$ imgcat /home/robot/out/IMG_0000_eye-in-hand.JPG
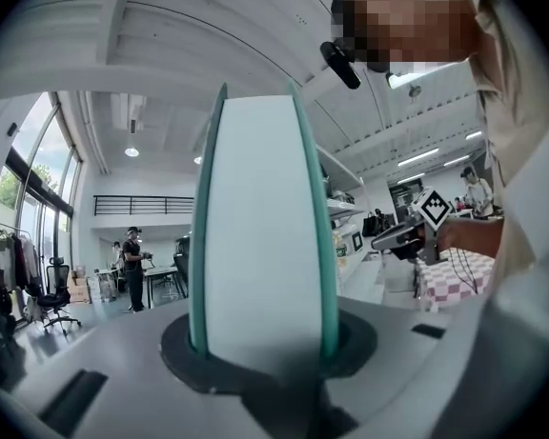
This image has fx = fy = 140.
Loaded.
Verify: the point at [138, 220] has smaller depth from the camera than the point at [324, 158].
No.
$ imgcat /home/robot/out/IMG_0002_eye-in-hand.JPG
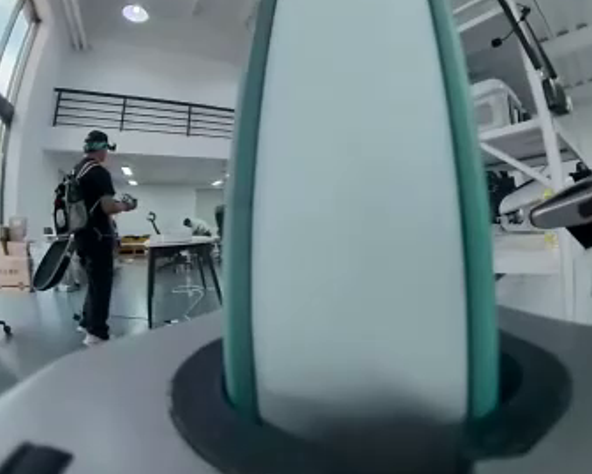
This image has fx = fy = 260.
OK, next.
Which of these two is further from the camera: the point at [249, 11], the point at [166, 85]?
point at [166, 85]
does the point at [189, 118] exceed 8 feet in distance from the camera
Yes.
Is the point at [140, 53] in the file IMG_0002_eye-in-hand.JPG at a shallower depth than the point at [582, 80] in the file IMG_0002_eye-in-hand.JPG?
No.
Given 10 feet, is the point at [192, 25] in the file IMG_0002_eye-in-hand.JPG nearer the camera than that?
No.
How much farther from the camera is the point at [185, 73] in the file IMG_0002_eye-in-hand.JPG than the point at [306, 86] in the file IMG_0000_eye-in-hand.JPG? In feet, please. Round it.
15
